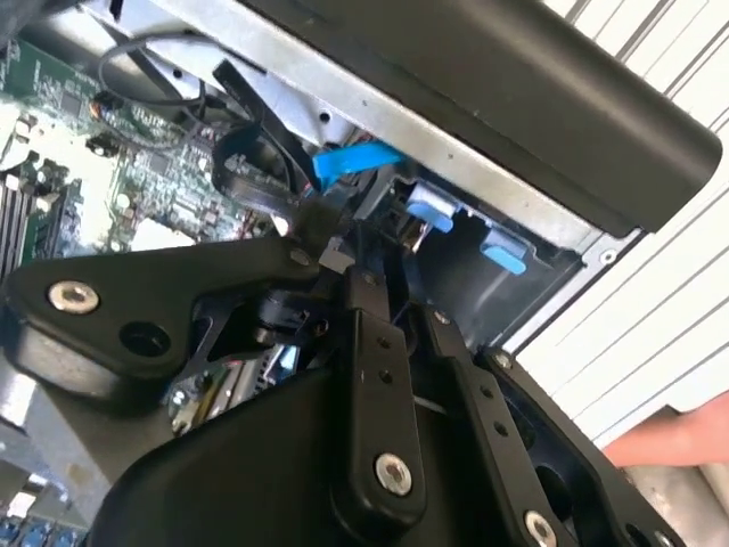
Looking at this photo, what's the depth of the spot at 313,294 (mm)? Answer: 110 millimeters
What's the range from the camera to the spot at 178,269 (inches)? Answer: 3 inches
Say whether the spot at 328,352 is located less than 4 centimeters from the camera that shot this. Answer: no
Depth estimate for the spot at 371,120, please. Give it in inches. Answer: 5 inches
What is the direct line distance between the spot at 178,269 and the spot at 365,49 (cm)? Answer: 7 centimeters
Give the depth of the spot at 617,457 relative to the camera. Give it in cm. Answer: 55 centimeters
